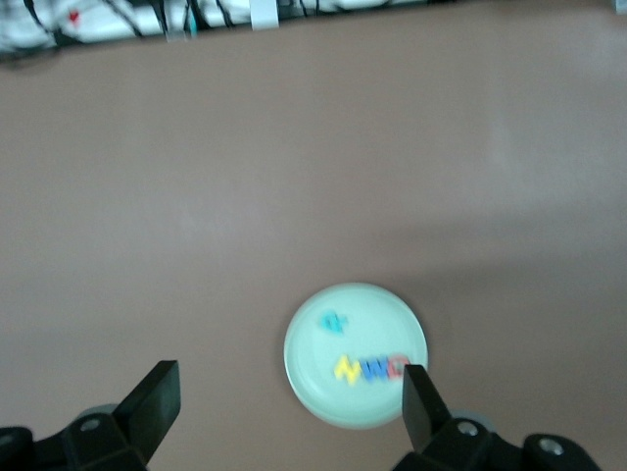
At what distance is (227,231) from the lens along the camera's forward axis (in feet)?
1.82

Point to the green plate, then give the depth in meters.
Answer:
(323, 393), 0.554 meters

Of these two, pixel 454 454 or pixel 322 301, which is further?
pixel 322 301

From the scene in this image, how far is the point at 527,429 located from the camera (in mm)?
556

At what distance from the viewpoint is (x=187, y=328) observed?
1.838 ft

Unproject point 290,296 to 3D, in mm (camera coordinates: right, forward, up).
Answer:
(-38, 556, -83)

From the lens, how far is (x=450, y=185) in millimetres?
546

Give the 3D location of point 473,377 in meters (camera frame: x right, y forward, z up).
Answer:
(0.231, 0.554, -0.202)

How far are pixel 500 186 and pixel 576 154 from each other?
119 mm

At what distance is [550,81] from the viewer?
53.8 centimetres

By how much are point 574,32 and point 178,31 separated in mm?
567

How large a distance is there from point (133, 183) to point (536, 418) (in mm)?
686

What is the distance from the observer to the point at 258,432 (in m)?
0.56

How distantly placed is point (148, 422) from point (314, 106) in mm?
495

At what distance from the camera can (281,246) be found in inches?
21.79

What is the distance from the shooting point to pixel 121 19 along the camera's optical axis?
1.796 ft
